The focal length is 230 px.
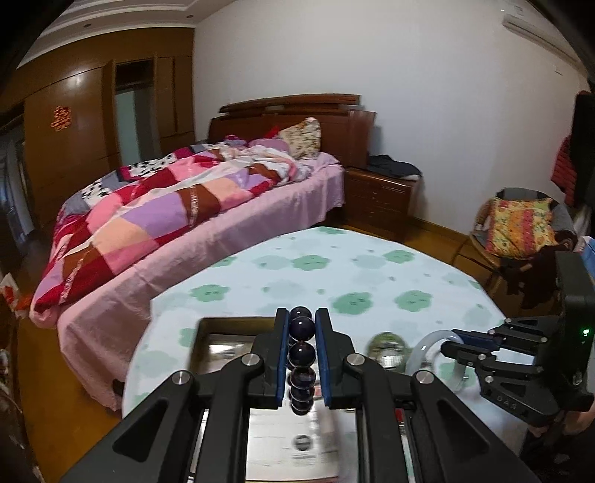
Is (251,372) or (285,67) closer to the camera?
(251,372)

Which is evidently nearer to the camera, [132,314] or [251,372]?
[251,372]

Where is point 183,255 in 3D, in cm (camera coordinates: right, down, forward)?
(-43.0, -0.4, 76.9)

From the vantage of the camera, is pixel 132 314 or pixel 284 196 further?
pixel 284 196

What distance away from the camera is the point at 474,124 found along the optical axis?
3.712 feet

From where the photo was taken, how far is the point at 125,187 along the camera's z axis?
85.2 centimetres

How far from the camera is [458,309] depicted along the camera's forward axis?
0.311 metres

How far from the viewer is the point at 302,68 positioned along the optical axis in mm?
1635

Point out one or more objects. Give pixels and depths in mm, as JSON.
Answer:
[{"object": "unmade bed", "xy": [193, 207], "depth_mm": 857}]

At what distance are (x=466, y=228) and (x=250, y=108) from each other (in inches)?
95.31

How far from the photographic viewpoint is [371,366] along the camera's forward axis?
0.072m

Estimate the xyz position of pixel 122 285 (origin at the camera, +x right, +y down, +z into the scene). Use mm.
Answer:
(-585, 98, 585)

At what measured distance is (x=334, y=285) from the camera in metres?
0.379

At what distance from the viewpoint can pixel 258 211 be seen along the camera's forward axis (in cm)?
105.8

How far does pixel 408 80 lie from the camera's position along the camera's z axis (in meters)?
1.242

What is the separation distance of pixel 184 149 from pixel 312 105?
1311 millimetres

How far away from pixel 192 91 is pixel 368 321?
12.499 feet

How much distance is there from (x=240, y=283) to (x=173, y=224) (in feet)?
1.908
